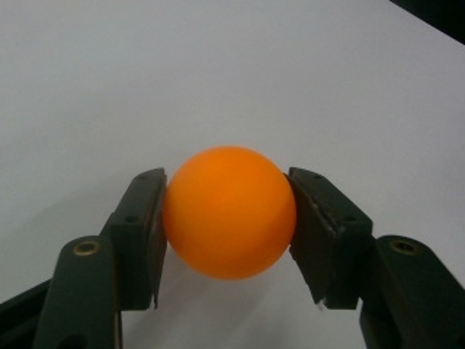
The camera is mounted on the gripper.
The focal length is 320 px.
The real width of the orange ball is roughly 3.3 cm.
The distance between the camera and the orange ball comes out to 6.9 cm.
